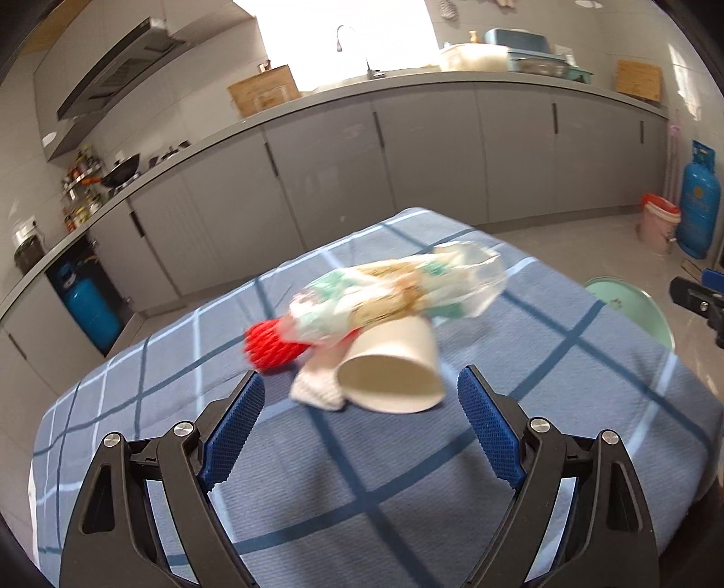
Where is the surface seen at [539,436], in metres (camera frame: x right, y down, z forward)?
(0.052, 0.040, 0.061)

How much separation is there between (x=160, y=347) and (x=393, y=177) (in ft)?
3.30

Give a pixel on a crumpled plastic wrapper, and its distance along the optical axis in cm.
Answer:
(398, 294), 17.8 cm

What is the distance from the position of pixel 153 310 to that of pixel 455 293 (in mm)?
1844

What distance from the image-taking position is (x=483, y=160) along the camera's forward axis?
39.04 inches

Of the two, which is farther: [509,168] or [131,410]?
[509,168]

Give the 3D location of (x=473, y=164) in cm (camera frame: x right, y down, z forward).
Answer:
(47.7, -55.3, 100.4)

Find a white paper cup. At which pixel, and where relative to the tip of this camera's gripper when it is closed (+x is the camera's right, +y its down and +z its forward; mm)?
(394, 368), offset (22, 9, 37)

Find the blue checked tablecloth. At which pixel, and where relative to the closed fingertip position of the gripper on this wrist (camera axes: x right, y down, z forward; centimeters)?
[407,479], offset (3.2, 8.3, 2.0)

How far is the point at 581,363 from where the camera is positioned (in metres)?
0.17

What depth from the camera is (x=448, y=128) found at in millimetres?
914

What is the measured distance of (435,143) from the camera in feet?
3.13

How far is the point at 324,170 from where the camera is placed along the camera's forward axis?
3.347 ft

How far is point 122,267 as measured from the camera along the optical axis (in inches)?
47.40

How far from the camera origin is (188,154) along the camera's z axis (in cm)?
90.8

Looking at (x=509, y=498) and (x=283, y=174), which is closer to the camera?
(x=509, y=498)

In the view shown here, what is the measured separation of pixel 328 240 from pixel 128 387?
103.7 cm

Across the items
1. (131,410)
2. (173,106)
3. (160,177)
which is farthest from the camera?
(173,106)

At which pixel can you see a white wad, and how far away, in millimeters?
(316, 390), 205 millimeters

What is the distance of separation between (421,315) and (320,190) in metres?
1.01

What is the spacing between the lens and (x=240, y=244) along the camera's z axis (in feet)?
3.95
